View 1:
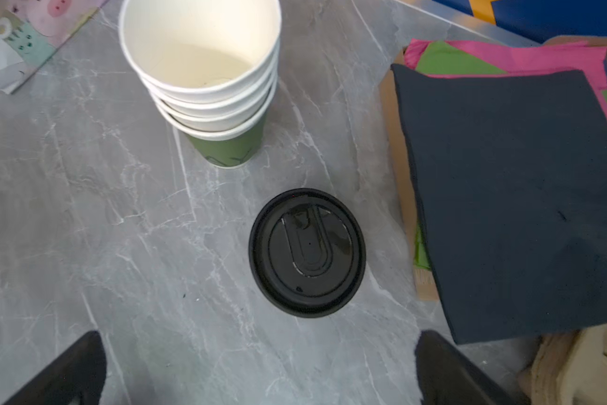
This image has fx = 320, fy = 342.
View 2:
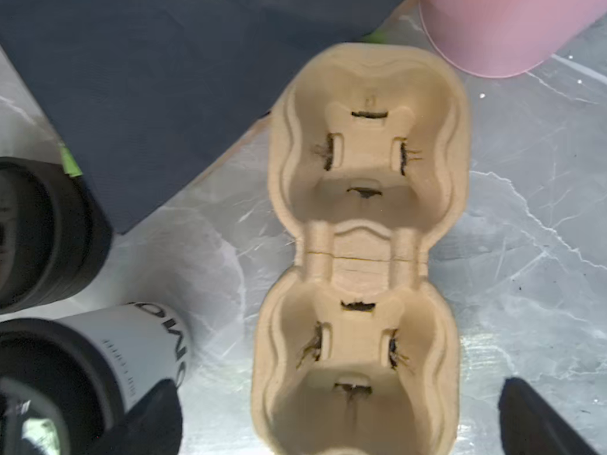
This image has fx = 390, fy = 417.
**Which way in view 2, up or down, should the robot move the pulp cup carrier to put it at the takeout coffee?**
Down.

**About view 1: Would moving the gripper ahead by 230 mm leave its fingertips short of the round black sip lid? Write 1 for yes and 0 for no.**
0

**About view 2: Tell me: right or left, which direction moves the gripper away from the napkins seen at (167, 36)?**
Right.

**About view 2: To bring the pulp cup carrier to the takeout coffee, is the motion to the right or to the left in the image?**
Left.

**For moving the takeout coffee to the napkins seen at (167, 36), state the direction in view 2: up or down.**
Up.

